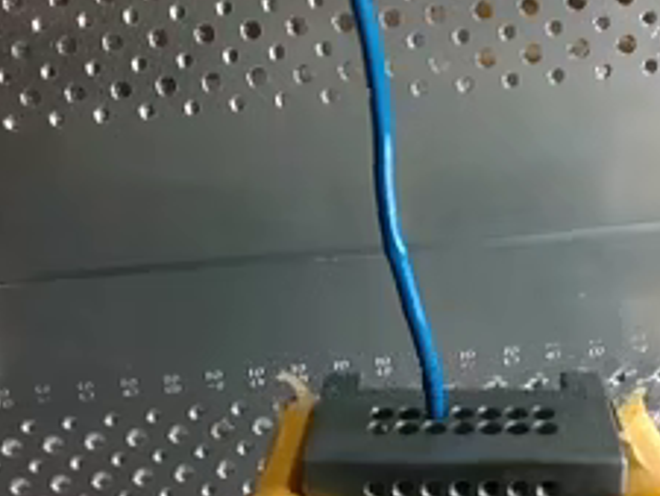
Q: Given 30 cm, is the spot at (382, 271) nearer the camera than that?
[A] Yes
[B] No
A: [B] No
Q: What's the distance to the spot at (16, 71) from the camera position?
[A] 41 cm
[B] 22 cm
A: [A] 41 cm
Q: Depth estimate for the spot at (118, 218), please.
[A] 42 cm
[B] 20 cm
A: [A] 42 cm
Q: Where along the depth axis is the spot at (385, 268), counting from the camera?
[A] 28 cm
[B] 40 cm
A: [B] 40 cm
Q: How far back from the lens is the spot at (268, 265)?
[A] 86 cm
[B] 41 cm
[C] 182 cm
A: [B] 41 cm
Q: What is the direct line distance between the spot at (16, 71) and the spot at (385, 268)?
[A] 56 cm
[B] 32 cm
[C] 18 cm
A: [C] 18 cm
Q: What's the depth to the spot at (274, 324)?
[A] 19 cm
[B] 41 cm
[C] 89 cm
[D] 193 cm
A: [B] 41 cm
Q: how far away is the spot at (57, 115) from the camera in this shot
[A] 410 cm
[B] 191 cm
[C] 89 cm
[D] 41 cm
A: [D] 41 cm
